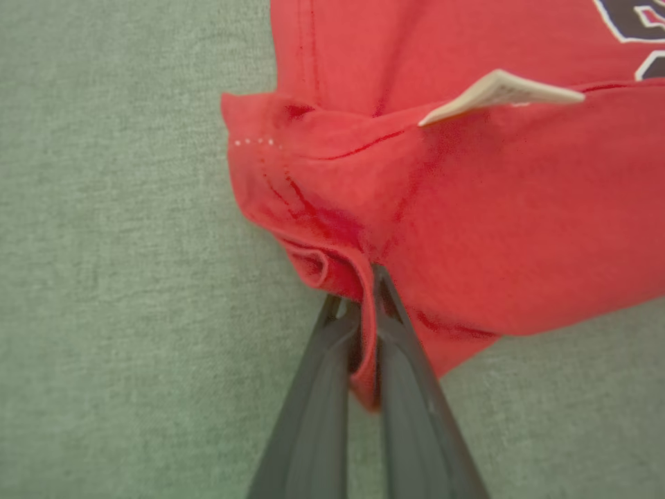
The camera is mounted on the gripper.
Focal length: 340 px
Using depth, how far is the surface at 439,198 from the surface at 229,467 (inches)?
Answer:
3.9
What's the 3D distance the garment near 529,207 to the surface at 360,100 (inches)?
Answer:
2.6
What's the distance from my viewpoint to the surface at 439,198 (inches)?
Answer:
4.2
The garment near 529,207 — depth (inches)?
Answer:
4.1
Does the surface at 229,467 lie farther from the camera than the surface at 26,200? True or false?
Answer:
False
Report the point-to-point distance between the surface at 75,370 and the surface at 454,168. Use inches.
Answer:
5.1
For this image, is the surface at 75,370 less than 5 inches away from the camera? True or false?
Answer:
True
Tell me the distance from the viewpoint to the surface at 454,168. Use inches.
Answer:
4.2
